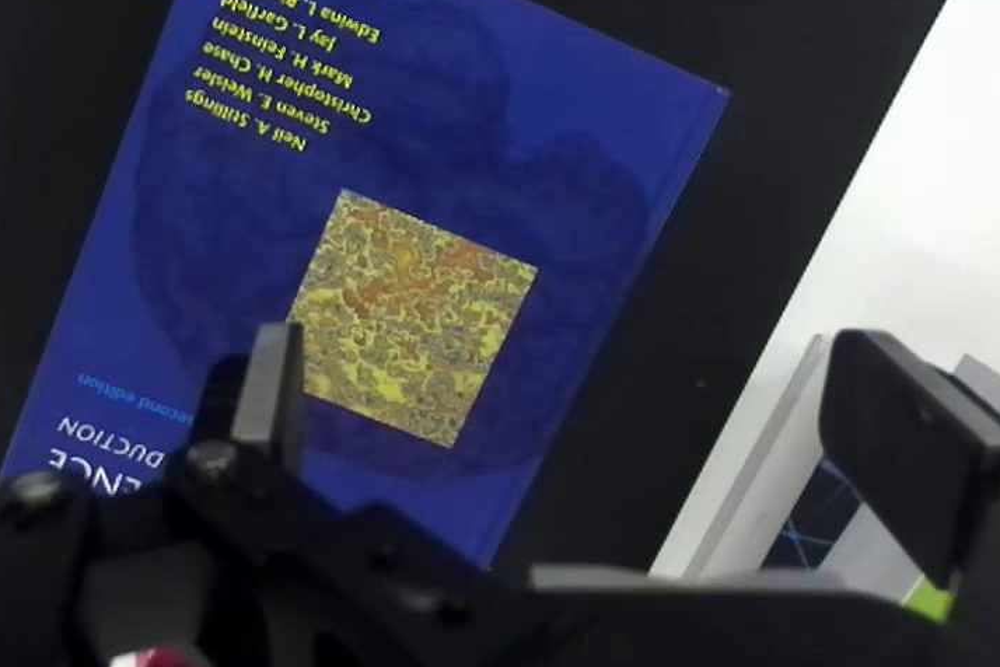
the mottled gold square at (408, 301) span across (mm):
74
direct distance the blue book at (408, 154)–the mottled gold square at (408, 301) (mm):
52
